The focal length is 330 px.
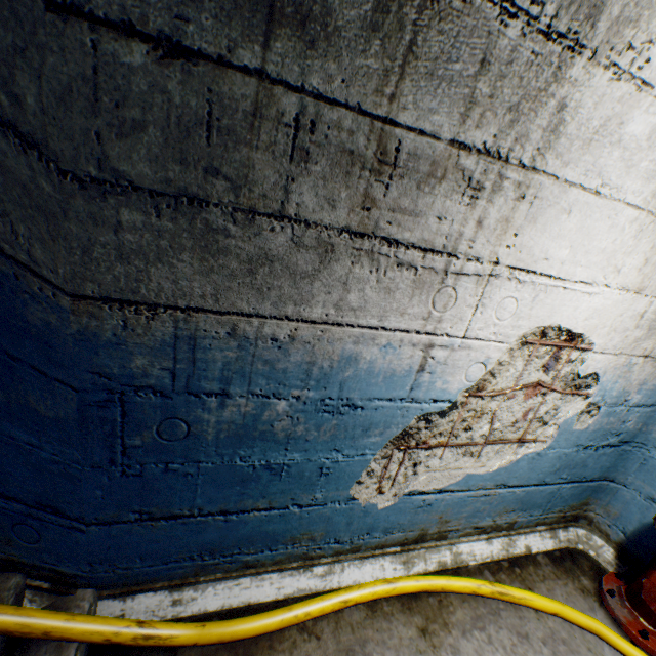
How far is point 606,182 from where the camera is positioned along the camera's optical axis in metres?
1.25

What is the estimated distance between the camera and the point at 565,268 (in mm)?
1414

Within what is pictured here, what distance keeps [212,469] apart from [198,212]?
102 centimetres

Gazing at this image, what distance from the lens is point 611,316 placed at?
1.63 m

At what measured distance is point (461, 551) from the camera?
217 centimetres

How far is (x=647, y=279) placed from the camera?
62.4 inches

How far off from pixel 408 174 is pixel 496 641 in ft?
8.08

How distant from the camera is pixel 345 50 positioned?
33.3 inches

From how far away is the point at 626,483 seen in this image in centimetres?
236

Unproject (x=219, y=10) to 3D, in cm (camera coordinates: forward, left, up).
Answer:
(75, 25, 73)

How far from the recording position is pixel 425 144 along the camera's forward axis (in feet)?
3.36

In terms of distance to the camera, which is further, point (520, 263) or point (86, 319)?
point (520, 263)

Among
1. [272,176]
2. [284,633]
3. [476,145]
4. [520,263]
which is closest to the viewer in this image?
[272,176]

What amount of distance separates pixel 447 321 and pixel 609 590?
90.9 inches

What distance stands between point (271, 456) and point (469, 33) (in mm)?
1583

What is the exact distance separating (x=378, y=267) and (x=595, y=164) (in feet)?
2.88

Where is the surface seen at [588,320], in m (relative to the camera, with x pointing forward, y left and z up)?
(1.60, -1.27, 0.04)

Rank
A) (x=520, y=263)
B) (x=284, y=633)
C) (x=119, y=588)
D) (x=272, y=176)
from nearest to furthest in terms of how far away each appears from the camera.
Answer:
(x=272, y=176)
(x=520, y=263)
(x=119, y=588)
(x=284, y=633)

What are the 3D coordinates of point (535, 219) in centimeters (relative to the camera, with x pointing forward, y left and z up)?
(126, -80, 42)

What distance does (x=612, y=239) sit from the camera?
1.41m

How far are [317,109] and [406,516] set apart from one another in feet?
6.64

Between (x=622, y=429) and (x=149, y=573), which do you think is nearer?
(x=149, y=573)

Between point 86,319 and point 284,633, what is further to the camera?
point 284,633
